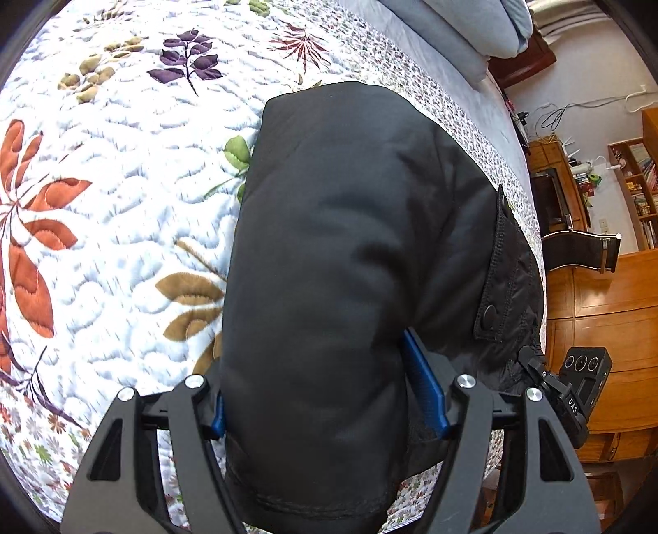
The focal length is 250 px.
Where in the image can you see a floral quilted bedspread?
(115,214)

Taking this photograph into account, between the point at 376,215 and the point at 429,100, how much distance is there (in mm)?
429

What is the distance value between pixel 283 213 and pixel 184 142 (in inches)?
3.98

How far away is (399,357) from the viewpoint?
0.333ft

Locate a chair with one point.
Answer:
[576, 242]

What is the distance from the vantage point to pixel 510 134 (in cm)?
73.2

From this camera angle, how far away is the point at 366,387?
0.082 meters

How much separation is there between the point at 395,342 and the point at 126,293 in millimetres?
132

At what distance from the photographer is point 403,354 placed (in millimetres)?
103

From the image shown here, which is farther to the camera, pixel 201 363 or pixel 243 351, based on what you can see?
pixel 201 363

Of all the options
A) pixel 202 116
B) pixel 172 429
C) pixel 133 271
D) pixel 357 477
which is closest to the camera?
pixel 172 429

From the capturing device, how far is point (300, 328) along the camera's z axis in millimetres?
82

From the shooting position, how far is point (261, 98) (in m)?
0.167

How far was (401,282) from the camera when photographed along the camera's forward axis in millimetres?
99

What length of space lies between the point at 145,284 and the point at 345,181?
0.366ft

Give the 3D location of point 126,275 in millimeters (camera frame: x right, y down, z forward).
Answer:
(-105, 3, 99)

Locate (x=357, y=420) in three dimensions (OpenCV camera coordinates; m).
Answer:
(0.010, 0.053, 0.077)

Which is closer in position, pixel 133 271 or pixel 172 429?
pixel 172 429

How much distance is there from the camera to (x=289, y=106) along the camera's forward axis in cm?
13.0

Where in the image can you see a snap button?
[490,314]
